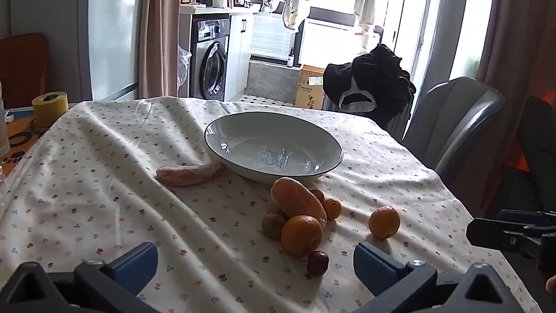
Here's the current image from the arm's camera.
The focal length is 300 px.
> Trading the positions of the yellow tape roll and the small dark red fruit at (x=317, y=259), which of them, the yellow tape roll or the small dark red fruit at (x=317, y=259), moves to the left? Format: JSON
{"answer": "the small dark red fruit"}
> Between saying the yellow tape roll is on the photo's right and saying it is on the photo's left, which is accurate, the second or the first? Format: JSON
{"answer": "the second"}
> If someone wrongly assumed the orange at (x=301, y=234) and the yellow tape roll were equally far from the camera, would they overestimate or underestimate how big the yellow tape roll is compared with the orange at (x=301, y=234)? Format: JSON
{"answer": "underestimate"}
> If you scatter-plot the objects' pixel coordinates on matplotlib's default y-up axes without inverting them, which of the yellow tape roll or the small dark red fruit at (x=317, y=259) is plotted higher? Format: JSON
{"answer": "the small dark red fruit"}
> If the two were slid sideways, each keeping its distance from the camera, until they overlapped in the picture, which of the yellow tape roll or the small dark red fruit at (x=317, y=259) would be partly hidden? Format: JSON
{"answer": "the yellow tape roll"}
